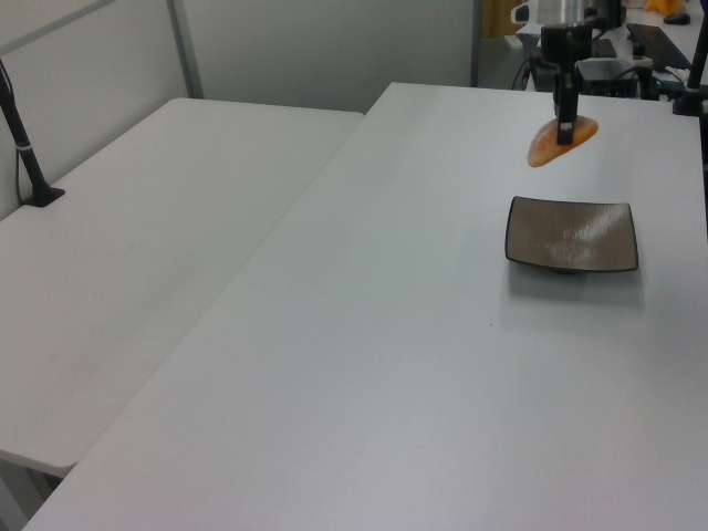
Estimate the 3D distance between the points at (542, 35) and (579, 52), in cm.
6.2
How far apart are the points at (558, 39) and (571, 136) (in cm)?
15.4
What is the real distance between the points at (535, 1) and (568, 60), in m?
0.101
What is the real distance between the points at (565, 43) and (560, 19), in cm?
3.7
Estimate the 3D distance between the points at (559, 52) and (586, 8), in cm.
7.0
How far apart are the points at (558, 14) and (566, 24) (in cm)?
2.3
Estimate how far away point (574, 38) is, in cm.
100.1
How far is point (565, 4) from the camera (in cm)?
97.9
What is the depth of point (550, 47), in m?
1.021
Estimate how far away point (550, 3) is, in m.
0.989
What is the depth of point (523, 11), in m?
1.048
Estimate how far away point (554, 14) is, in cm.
99.1
